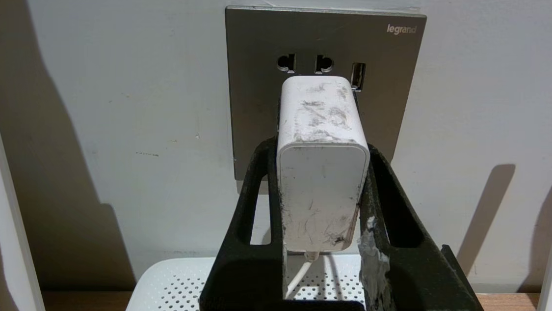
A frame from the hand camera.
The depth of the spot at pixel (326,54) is 0.145 m.
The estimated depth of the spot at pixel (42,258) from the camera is 0.221 m.
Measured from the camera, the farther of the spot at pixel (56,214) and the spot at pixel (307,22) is the spot at pixel (56,214).
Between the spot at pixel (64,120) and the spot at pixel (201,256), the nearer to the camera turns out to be the spot at pixel (64,120).
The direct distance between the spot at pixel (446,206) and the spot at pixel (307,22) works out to 0.140 m.
